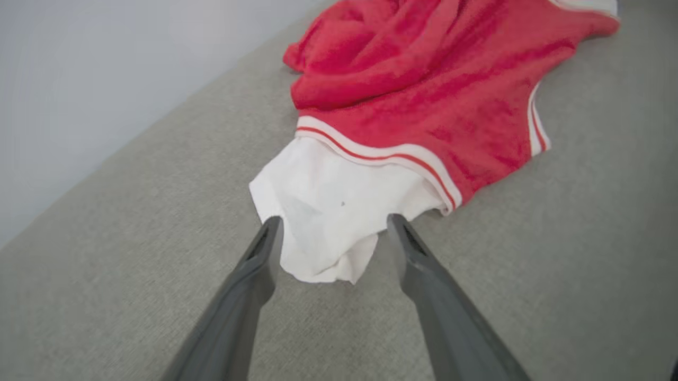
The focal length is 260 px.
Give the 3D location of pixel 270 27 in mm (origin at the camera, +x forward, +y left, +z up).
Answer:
(512, 132, 310)

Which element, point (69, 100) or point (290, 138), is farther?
point (69, 100)

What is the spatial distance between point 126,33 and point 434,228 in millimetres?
473

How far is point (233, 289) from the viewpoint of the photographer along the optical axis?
2.74 inches

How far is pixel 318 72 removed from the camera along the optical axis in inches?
9.62

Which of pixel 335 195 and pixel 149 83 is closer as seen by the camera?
pixel 335 195

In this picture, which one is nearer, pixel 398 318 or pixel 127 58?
pixel 398 318

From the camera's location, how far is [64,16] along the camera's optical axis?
0.30 meters

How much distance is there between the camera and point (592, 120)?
0.22 m

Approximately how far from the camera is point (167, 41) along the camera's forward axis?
1.309 feet

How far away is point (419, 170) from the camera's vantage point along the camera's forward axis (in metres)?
0.18

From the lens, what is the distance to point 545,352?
0.15m

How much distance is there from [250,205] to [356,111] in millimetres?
118

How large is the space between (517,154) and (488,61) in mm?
91

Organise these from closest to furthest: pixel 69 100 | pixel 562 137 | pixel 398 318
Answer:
pixel 398 318 → pixel 562 137 → pixel 69 100

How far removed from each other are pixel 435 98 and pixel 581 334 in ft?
0.62

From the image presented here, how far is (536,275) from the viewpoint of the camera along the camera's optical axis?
6.55 inches

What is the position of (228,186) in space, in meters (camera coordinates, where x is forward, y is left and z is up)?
(0.228, 0.096, -0.002)

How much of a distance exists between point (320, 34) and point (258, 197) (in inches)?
7.26

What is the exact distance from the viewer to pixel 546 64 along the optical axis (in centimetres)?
22.1

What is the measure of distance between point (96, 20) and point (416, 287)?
487mm

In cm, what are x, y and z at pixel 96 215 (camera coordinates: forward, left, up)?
(24.4, 23.3, -3.0)

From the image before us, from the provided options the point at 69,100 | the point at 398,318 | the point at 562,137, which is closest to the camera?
the point at 398,318
